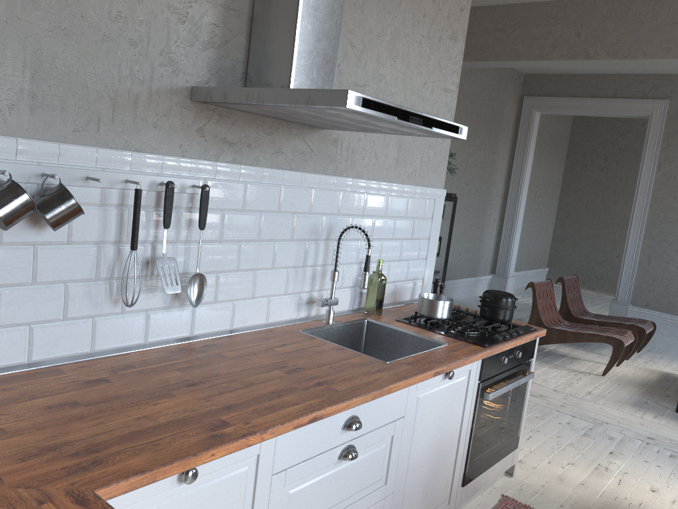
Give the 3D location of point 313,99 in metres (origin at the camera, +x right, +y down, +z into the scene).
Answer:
(-0.15, -0.45, 1.71)

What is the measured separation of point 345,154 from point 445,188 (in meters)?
4.83

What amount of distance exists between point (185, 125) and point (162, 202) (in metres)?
0.29

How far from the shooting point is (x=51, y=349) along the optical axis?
5.87ft

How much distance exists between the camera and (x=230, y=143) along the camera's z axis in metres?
2.23

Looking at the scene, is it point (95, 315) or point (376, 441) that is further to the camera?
point (376, 441)

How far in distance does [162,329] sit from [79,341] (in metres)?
0.30

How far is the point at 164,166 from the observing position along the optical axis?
1974 mm

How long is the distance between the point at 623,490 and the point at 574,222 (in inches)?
310

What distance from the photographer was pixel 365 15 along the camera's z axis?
2.70 m

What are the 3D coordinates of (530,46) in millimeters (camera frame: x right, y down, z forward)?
(1533, -1926, 5425)

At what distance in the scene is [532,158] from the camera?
8712 millimetres

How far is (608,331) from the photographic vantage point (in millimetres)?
5695

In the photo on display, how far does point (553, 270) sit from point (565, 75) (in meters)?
3.85

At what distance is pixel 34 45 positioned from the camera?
64.4 inches

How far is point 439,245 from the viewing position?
20.8 feet

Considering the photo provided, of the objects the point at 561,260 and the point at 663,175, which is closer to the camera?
the point at 663,175

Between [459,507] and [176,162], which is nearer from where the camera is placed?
[176,162]

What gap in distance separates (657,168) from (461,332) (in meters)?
6.02

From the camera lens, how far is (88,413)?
149cm

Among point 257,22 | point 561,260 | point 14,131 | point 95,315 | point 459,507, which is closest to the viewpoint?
point 14,131

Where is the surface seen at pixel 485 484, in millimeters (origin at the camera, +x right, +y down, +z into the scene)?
(604, 1142, 2920)

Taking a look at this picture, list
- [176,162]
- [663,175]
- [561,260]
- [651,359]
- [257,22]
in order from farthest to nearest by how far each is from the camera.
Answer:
[561,260] → [663,175] → [651,359] → [257,22] → [176,162]
